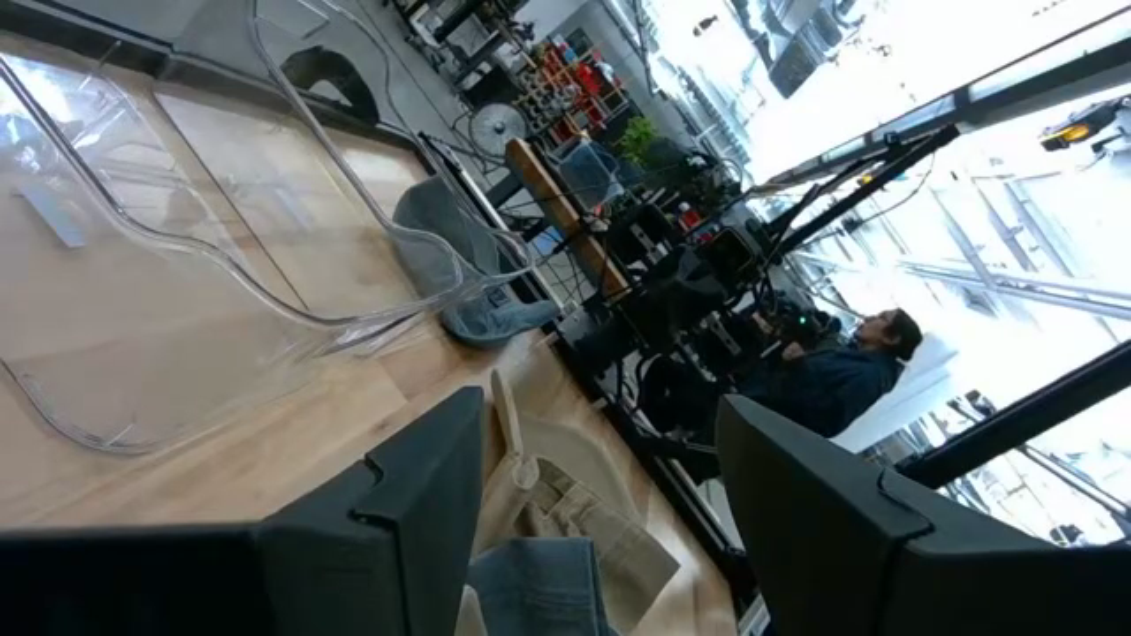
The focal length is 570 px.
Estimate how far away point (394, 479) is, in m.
0.069
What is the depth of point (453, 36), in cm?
398.1
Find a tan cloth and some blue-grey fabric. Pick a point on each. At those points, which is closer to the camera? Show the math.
Tan cloth: pixel (568, 513), depth ≈ 45.5 cm
Blue-grey fabric: pixel (532, 576), depth ≈ 31.8 cm
Compare the depths: 31.8 < 45.5
Closer: blue-grey fabric
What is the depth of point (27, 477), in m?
0.182
